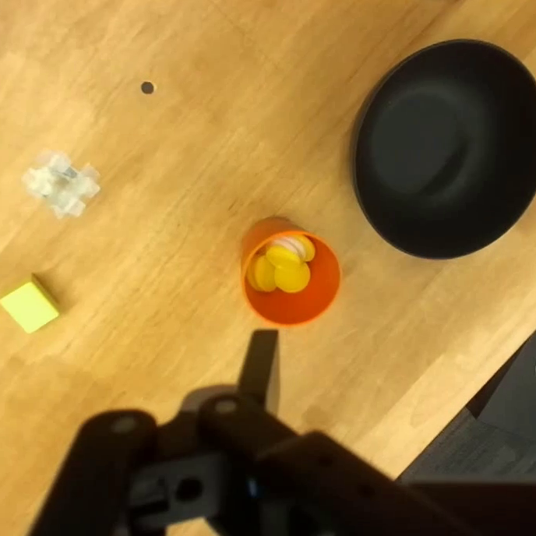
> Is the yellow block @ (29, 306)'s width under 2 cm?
no
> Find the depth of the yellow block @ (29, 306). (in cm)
Roughly 44.3 cm from the viewpoint.
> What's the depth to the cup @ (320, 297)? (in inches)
The camera is 18.0 in from the cup @ (320, 297).
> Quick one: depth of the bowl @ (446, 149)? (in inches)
The bowl @ (446, 149) sits about 20.1 in away.
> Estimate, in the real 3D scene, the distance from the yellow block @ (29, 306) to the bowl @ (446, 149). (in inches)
14.6 in or so.
